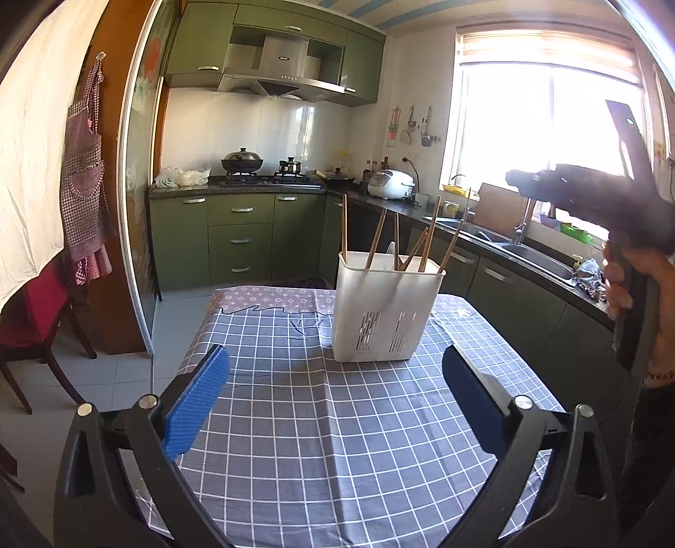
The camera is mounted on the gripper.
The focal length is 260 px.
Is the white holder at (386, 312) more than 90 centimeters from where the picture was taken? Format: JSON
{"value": false}
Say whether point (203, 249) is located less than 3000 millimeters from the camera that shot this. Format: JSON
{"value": true}
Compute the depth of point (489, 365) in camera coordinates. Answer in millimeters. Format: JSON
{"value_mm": 391}
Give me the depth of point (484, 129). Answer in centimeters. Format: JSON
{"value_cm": 133.9}
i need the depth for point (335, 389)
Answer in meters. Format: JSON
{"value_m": 0.328}
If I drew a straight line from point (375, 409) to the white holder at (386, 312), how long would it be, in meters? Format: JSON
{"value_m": 0.132}
